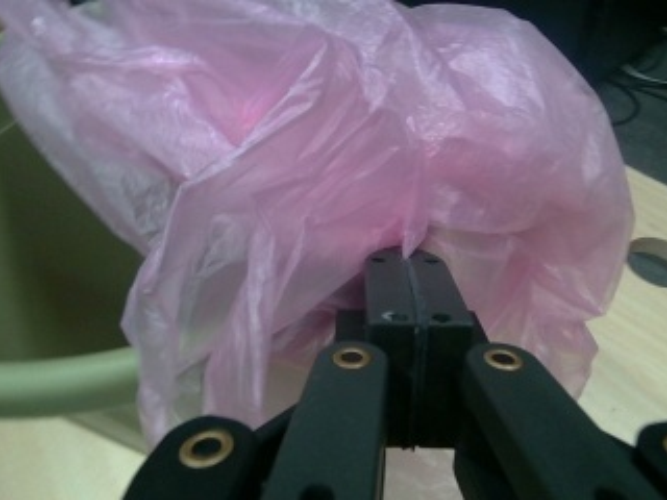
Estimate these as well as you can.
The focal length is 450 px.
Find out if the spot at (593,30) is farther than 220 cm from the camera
no
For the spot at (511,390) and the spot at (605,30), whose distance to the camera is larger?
the spot at (605,30)
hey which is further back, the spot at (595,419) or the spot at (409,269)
the spot at (595,419)
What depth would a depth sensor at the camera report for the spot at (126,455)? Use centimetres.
27.9 cm
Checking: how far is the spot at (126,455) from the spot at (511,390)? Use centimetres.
28.5 cm
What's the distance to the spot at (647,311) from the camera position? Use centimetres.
30.3 cm
